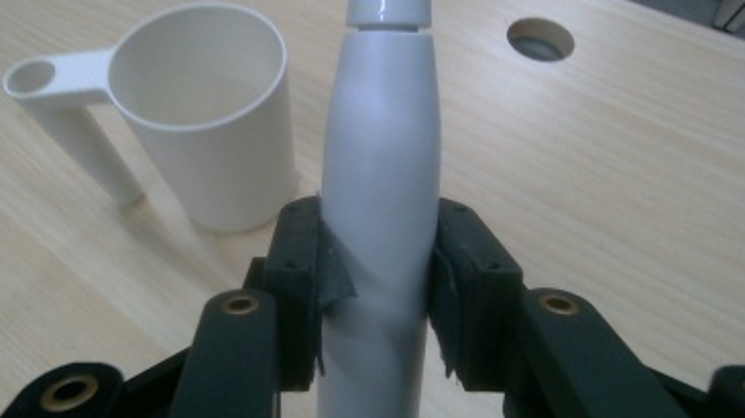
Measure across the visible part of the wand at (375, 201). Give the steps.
Real span ≈ 2.3 cm
Edges: (322, 200), (438, 204)
Apparent span = √((438 − 322)² + (204 − 200)²) = 116 px
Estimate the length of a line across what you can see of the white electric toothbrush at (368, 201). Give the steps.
Real span ≈ 2.3 cm
Edges: (322, 200), (438, 203)
Apparent span = √((438 − 322)² + (203 − 200)²) = 116 px
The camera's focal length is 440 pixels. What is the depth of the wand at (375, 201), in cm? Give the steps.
Depth = focal length × real span ÷ apparent span = 440 × 2.3 ÷ 116 = 8.7 cm
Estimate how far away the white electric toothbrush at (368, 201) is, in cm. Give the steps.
Depth = focal length × real span ÷ apparent span = 440 × 2.3 ÷ 116 = 8.7 cm
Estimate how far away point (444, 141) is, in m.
0.293
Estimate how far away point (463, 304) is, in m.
0.077
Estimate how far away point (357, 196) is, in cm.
8.5
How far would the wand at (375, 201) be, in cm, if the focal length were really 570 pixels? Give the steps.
Depth = focal length × real span ÷ apparent span = 570 × 2.3 ÷ 116 = 11.3 cm
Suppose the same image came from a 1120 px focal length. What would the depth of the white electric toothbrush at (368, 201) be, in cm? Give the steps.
Depth = focal length × real span ÷ apparent span = 1120 × 2.3 ÷ 116 = 22.2 cm
